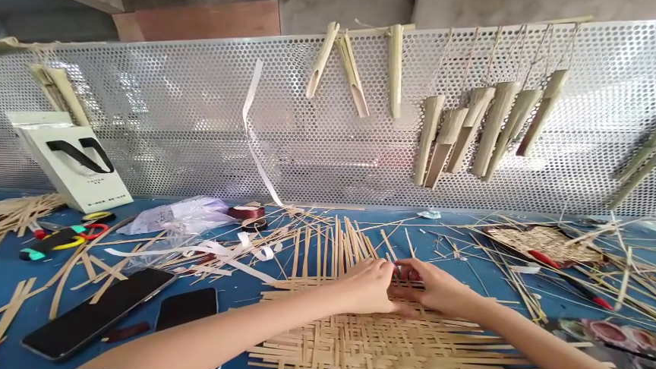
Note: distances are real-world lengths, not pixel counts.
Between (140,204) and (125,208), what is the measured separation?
0.138ft

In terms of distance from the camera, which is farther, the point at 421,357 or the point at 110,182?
the point at 110,182

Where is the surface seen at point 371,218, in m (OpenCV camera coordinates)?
(0.113, 0.120, 0.622)

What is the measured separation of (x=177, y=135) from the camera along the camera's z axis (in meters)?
0.707

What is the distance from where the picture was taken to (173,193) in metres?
0.749

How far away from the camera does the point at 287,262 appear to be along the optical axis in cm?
41.5

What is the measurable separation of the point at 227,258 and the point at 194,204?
21.8cm

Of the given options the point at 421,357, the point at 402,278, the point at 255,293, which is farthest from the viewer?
the point at 402,278

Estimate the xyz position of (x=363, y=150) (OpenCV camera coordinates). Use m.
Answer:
(0.098, -0.126, 0.708)

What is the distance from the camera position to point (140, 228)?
52.3 centimetres

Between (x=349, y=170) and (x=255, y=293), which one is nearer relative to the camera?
(x=255, y=293)

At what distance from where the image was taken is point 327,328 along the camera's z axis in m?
0.278

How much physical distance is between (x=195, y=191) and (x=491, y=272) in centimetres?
80.2

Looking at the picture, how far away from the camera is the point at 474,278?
0.393 metres

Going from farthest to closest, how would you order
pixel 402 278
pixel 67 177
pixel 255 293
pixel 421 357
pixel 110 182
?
pixel 110 182 > pixel 67 177 > pixel 402 278 > pixel 255 293 > pixel 421 357

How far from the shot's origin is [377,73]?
55.3cm

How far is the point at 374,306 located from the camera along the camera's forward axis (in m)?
0.274

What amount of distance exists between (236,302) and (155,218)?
1.239ft

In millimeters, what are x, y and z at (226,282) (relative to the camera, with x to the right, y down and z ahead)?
(-167, 213, 361)

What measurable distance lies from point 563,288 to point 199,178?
2.915 ft

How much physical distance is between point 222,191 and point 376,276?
0.584 m

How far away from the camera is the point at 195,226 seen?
0.518 metres

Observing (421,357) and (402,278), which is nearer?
(421,357)
